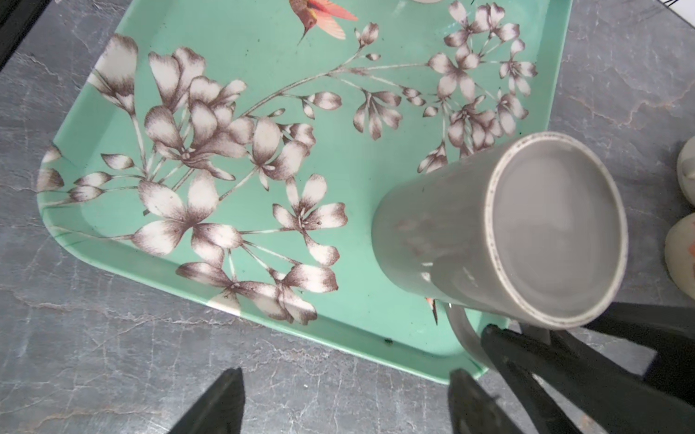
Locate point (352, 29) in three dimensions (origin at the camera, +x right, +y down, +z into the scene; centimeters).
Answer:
(0.4, -13.5, 23.6)

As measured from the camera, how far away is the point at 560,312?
0.405 ft

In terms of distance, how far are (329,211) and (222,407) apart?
0.485 ft

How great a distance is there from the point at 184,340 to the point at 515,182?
198 millimetres

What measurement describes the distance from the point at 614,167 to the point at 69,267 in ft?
1.457

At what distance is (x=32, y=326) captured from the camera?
17.2 centimetres

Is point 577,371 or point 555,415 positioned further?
point 555,415

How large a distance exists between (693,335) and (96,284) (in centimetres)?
28.7

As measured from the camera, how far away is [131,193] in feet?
0.613

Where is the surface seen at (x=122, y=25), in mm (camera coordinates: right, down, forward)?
(-133, -106, 180)

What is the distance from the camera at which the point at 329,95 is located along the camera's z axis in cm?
22.6

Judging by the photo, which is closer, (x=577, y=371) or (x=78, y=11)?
(x=577, y=371)

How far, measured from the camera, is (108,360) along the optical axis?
180 mm

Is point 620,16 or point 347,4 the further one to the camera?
point 620,16

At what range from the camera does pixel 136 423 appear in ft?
0.594

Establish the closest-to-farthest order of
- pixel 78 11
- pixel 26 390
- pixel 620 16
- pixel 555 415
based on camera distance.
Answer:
1. pixel 555 415
2. pixel 26 390
3. pixel 78 11
4. pixel 620 16

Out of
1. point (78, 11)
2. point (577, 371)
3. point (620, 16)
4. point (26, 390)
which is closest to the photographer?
point (577, 371)

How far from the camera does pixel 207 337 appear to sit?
19.5 centimetres

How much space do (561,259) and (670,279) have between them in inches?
11.32

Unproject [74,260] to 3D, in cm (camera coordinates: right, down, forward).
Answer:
(-15.7, 2.3, 18.0)

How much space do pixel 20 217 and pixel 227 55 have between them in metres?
0.149

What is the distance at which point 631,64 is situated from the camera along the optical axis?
327 millimetres

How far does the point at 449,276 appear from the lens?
0.483 ft
